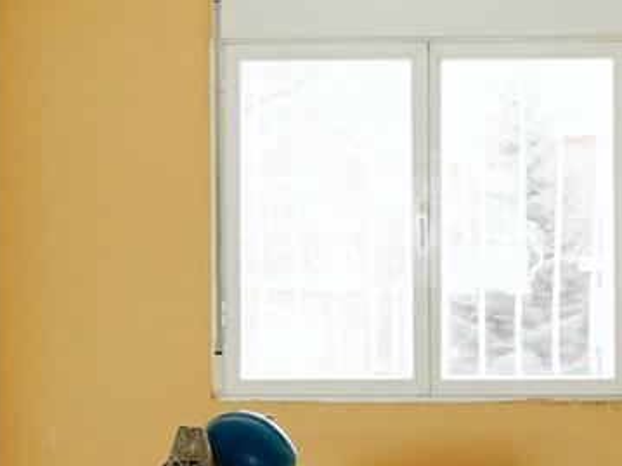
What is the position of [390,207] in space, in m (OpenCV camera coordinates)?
(0.27, -0.09, 4.91)

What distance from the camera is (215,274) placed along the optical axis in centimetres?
486

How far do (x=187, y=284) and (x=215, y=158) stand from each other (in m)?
0.44

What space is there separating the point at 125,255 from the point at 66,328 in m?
0.32

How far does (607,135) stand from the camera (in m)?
4.90

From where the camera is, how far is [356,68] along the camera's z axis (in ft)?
16.1

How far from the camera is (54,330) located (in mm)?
4875

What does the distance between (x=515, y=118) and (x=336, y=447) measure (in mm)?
1267

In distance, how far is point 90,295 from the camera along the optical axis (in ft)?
16.0

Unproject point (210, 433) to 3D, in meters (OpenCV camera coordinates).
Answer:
(-0.22, 0.44, 3.10)

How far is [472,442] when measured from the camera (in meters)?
4.87

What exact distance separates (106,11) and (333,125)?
0.86 m

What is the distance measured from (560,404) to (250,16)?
167 centimetres

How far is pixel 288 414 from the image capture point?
16.0ft

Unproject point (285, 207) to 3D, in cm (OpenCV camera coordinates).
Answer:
(-9, -9, 492)

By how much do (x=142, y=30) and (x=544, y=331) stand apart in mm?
1702

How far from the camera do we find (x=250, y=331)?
4.91m

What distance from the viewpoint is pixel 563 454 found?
191 inches
